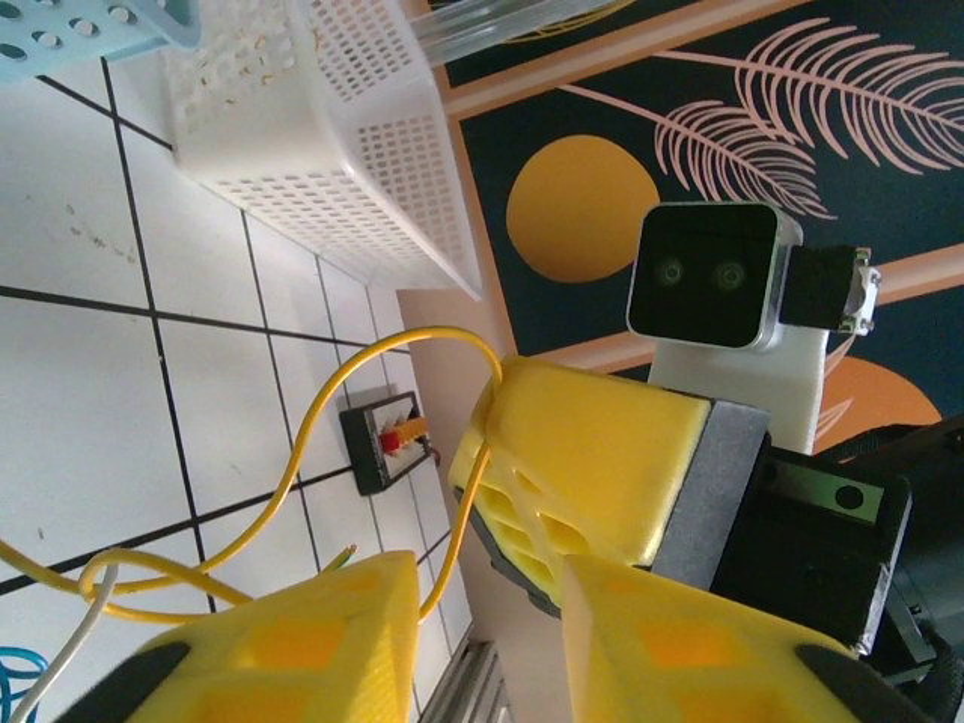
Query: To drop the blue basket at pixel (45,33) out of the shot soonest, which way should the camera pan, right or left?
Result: right
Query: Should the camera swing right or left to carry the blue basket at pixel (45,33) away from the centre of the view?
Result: right
